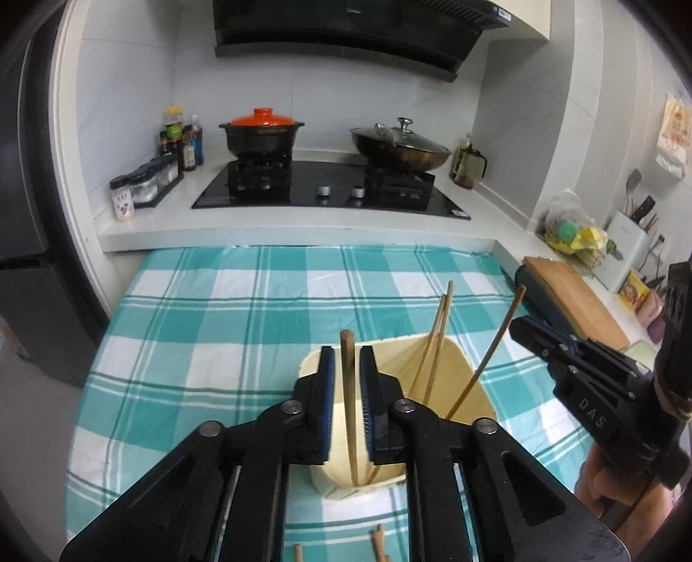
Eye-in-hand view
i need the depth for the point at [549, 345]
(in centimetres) ~13.2 centimetres
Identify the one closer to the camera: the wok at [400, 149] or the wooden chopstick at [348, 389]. the wooden chopstick
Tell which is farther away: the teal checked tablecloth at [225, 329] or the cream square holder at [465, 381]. the teal checked tablecloth
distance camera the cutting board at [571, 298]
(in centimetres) ~42.6 centimetres
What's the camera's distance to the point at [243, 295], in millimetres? ~437 millimetres
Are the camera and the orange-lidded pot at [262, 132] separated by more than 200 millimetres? yes
